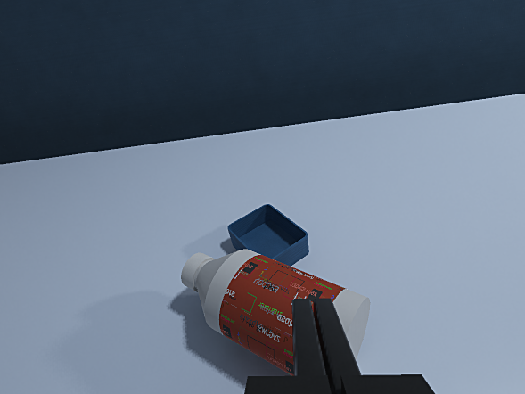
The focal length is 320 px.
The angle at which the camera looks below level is 37°.
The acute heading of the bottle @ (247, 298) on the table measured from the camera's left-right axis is 34°.
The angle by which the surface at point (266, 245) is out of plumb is 90°.
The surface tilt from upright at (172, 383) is 90°.
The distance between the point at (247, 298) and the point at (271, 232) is 5.4 inches.
